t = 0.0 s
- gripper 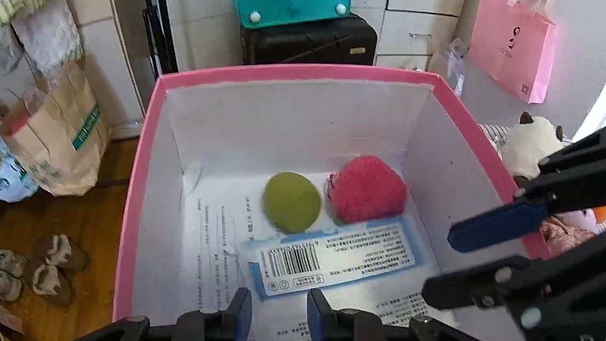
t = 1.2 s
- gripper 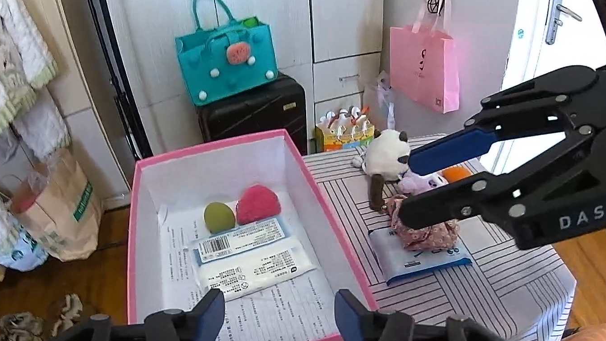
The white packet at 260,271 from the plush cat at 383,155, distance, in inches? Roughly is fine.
10

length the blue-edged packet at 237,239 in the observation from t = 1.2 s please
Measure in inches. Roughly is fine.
5

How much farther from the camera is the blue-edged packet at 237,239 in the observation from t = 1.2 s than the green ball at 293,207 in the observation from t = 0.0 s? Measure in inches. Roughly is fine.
7

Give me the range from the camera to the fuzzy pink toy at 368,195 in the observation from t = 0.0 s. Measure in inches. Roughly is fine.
10

